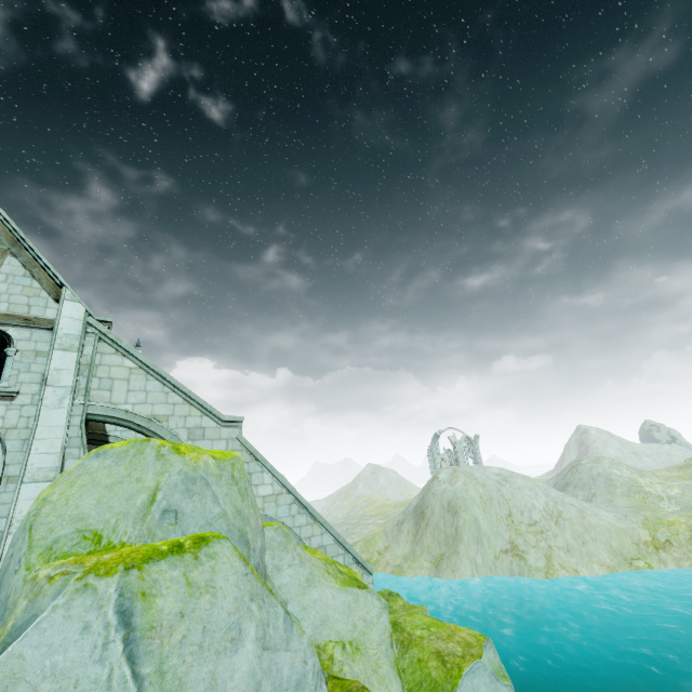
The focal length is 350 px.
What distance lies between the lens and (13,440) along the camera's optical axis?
8.80 meters

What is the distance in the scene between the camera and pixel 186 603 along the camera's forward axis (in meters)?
3.50

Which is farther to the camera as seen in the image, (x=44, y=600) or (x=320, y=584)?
(x=320, y=584)

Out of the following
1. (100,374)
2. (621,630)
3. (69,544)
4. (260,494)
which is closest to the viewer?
(69,544)

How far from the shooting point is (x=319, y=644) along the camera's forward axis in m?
8.20

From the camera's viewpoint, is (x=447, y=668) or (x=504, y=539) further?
(x=504, y=539)

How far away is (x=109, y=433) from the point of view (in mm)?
13883

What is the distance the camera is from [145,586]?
336 cm

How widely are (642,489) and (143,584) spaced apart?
44.3m

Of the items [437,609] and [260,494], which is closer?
[260,494]

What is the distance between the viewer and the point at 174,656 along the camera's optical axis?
3184 millimetres

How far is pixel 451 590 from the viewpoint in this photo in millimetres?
28609

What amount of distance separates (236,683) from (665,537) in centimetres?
3820

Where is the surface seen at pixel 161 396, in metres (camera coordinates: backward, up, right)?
(-10.98, -1.60, -5.85)

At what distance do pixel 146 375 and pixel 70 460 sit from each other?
2.91 m

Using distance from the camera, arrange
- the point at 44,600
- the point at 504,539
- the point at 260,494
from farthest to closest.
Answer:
the point at 504,539 > the point at 260,494 > the point at 44,600

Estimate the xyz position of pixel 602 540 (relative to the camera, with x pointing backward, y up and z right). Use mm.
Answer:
(-28562, -16022, 21199)

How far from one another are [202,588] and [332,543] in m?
9.88

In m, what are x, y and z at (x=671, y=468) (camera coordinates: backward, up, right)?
(-44.25, -15.69, 41.69)

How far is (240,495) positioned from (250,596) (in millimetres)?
2061

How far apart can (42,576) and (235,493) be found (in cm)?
277

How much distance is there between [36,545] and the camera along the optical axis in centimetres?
438

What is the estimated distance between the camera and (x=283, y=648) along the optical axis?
4.07 m
